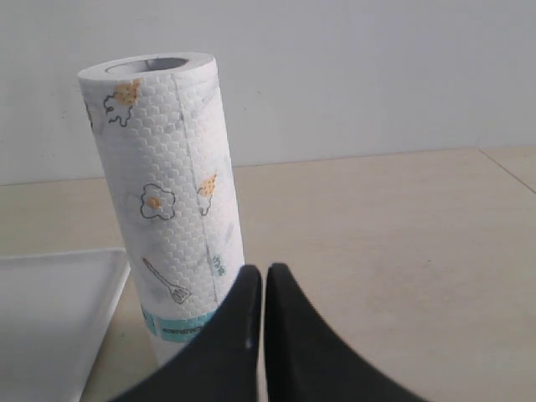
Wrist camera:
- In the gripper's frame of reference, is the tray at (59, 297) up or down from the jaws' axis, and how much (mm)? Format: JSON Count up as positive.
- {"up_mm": -192}
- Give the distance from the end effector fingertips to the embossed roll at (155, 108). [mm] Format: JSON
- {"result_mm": 138}
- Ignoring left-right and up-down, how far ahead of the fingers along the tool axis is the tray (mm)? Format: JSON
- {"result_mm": 268}
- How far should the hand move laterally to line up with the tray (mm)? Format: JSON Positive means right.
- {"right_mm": -214}
